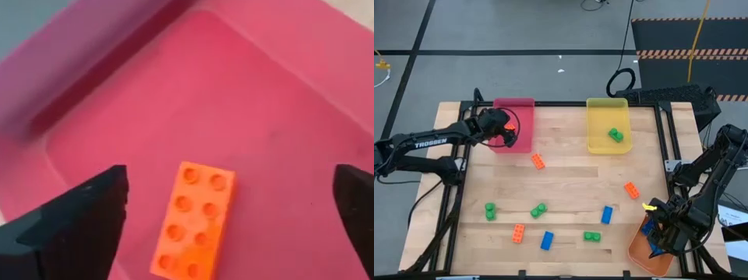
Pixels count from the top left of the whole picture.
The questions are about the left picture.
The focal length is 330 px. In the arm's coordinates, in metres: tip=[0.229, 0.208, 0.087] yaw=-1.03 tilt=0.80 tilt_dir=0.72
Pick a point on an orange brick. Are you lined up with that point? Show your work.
Orange brick: at (193, 223)
Going straight down, the gripper lands at: (247, 228)
Gap right in the image ~ -0.029 m
Gap up in the image ~ 0.001 m
Image right, in the arm's axes = (cos(yaw), sin(yaw)) = (cos(-1.03), sin(-1.03)) = (0.515, -0.857)
Image up, in the arm's axes = (-sin(yaw), cos(yaw)) = (0.857, 0.515)
Move = gap right * image right + gap up * image up = -0.029 * (0.515, -0.857) + 0.001 * (0.857, 0.515) = (-0.014, 0.025) m
New position = tip + move = (0.229, 0.208) + (-0.014, 0.025) = (0.215, 0.233) m
Distance to move = sqrt((-0.014)**2 + 0.025**2) = 0.029 m
Lined up (within 0.02 m)? 0.029 >= 0.02, so no
